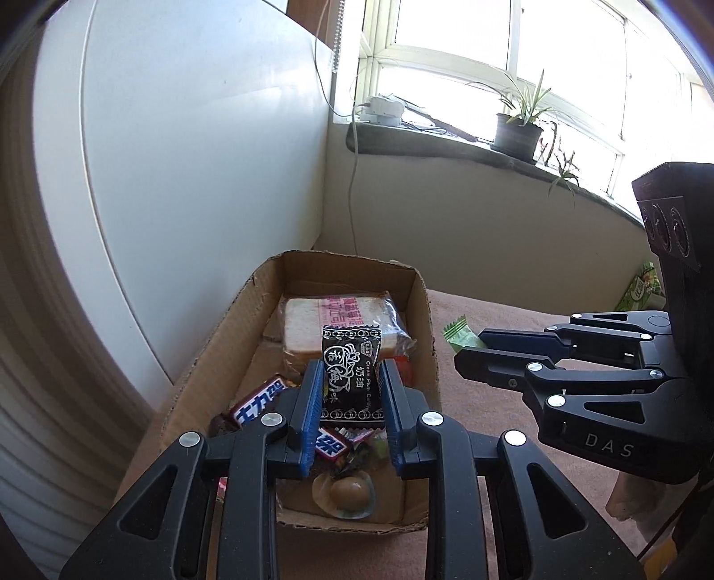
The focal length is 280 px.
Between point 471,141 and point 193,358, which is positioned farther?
point 471,141

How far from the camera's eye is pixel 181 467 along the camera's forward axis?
0.170ft

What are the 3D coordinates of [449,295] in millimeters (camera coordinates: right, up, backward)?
(137, 2, -373)

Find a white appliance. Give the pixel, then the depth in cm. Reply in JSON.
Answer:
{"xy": [201, 156], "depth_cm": 21.3}

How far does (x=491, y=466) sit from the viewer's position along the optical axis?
0.062m

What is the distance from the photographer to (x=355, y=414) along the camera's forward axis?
11.3cm

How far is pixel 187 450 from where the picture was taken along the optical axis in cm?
5.8

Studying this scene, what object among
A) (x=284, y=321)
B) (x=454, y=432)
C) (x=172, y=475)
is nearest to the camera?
(x=172, y=475)

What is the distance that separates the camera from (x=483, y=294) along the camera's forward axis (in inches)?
30.74

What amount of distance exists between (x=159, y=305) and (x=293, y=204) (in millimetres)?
360

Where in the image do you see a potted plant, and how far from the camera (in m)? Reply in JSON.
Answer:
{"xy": [518, 134], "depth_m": 0.538}

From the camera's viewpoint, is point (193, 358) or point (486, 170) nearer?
point (193, 358)

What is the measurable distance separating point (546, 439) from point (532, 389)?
0.027m

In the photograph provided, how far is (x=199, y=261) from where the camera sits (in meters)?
0.255

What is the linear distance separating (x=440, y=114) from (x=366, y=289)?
3.790ft

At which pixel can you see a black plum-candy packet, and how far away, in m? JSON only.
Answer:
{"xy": [351, 375], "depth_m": 0.120}

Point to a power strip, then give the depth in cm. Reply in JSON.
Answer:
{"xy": [379, 109], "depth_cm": 59.5}

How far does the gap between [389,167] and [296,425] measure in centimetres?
67.7

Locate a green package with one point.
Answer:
[641, 286]

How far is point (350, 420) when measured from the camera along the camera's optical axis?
0.368 ft

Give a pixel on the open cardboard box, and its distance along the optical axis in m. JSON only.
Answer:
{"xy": [426, 312], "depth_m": 0.247}

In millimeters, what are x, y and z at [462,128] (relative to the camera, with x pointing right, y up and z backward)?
(447, 683, -898)

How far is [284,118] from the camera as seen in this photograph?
362 mm
